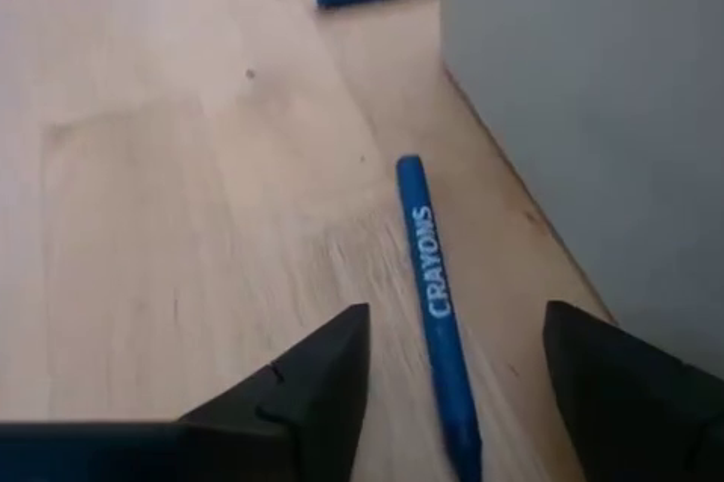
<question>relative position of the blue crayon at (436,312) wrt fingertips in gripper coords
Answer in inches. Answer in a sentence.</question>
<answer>That's 0.2 inches left, 0.2 inches up and 0.3 inches back.</answer>
